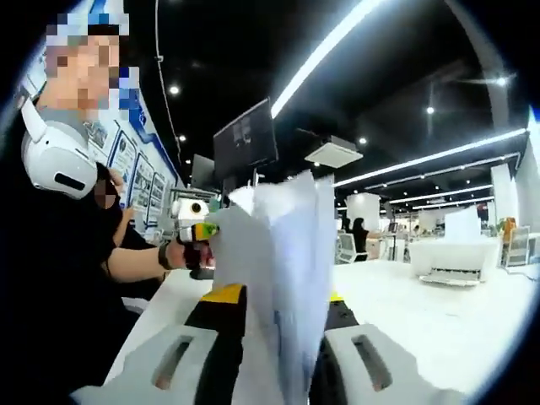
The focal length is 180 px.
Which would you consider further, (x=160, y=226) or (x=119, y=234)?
(x=160, y=226)

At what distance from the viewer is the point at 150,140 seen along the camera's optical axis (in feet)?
8.435

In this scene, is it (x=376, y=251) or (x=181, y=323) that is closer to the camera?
(x=181, y=323)

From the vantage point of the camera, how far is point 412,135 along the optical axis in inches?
99.36

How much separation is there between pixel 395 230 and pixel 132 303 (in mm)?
3734

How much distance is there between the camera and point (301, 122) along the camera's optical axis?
3008 mm

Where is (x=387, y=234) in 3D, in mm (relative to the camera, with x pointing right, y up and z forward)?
(2257, -576, 2862)

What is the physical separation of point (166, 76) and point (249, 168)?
2478 mm

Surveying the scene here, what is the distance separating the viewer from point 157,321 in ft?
0.686

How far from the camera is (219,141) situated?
116.5 centimetres

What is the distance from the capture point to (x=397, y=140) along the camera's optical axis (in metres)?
2.837

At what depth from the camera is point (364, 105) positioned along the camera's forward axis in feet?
7.306

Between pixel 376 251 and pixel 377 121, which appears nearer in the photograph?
pixel 377 121

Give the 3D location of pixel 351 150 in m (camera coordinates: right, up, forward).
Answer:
(1.582, 1.068, 3.118)

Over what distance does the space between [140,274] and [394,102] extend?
10.909 ft

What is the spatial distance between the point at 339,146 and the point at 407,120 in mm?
1493

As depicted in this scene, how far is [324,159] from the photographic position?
363.9cm

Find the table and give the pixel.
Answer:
[440,321]
